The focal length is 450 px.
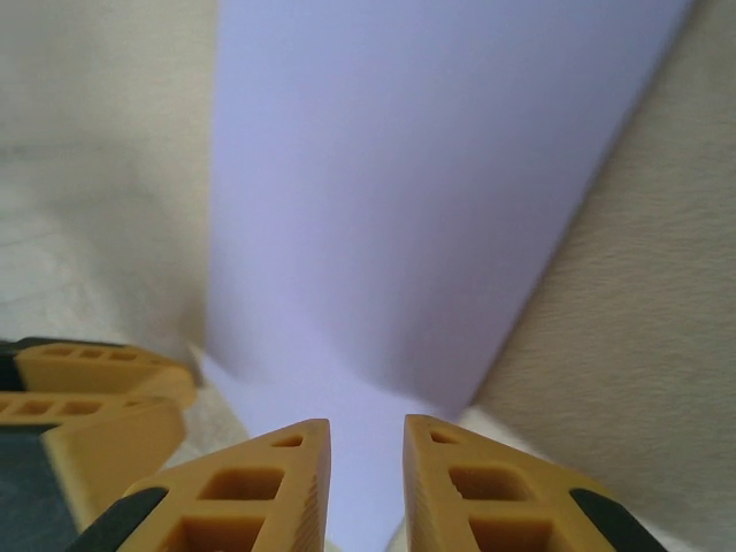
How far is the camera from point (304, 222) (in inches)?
4.60

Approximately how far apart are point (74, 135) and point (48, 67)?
0.029 meters

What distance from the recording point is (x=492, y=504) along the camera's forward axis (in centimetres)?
6.0

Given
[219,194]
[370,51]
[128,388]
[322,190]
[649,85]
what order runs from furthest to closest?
1. [128,388]
2. [219,194]
3. [322,190]
4. [370,51]
5. [649,85]

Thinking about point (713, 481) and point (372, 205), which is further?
point (372, 205)

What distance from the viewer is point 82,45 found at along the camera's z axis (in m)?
0.168

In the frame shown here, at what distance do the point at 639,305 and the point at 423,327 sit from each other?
44 mm

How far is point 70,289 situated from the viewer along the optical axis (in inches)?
10.87

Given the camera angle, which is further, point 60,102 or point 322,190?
point 60,102

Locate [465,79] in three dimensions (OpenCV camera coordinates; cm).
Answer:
(1.7, -3.4, 7.8)

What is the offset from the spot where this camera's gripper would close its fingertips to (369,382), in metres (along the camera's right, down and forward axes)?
(0.000, -0.005, 0.026)

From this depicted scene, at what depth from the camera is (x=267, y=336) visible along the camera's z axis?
0.145 meters

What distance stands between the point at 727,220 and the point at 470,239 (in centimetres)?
3.9

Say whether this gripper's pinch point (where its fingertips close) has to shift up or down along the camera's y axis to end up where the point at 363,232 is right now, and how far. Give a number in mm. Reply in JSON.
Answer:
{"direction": "up", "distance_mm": 43}

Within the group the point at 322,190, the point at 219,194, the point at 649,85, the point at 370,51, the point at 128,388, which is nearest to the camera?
the point at 649,85

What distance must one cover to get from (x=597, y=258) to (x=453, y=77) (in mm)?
39

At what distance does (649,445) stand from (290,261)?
9.1 cm

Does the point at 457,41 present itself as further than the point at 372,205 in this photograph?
No

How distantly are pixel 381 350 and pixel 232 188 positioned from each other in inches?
2.55

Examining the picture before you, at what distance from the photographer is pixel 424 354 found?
0.104 metres

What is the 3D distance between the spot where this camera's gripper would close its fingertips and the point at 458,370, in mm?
24

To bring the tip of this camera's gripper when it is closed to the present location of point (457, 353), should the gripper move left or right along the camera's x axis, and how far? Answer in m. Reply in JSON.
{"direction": "right", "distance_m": 0.019}

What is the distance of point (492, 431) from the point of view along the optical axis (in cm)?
9.8

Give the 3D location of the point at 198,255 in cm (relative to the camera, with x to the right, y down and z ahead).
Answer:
(-5.9, -0.6, 15.8)

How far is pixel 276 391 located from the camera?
15.2 centimetres

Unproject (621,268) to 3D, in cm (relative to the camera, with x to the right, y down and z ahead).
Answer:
(4.1, -0.1, 7.1)

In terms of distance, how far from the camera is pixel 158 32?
13.3cm
